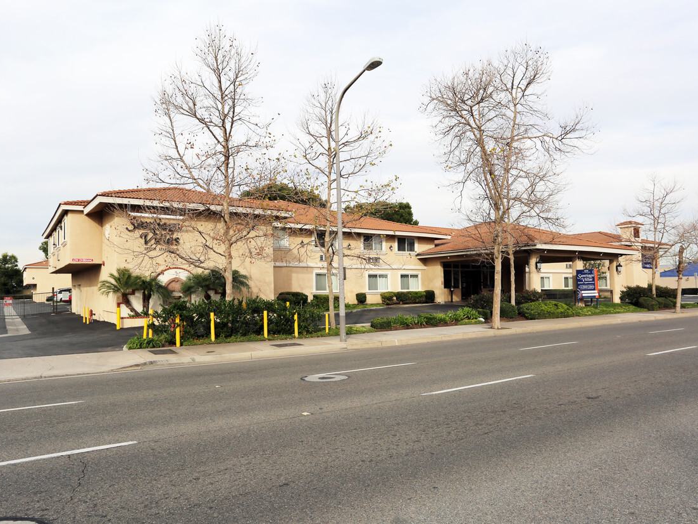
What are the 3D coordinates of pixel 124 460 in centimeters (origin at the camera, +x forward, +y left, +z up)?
(525, 237, -211)

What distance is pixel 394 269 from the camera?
37.7 m

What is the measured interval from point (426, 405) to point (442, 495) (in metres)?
3.35

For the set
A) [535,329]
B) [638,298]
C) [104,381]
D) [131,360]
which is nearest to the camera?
[104,381]

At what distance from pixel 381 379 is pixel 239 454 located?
4947mm

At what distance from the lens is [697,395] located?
813cm

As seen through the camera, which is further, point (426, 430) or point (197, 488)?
point (426, 430)

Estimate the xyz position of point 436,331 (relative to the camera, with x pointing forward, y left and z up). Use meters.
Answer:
(20.53, -3.56, -2.81)

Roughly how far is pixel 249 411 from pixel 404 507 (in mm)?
3899

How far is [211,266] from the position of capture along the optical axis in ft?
79.1

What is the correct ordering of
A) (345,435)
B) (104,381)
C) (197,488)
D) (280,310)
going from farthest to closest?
1. (280,310)
2. (104,381)
3. (345,435)
4. (197,488)

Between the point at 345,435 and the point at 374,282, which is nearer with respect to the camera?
the point at 345,435

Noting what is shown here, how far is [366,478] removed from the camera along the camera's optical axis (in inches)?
186

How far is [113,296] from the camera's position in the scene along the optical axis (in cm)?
2371

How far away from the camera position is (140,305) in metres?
23.5

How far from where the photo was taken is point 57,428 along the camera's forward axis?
664 centimetres

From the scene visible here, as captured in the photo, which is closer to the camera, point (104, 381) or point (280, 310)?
point (104, 381)

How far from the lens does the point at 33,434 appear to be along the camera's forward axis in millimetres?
6347

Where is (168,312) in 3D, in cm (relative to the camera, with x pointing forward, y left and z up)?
(1622, 591, -165)

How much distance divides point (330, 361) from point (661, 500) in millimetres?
9492

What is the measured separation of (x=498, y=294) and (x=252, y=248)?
11811 mm

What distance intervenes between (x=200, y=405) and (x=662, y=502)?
6223 millimetres

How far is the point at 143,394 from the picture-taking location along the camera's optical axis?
8.95m
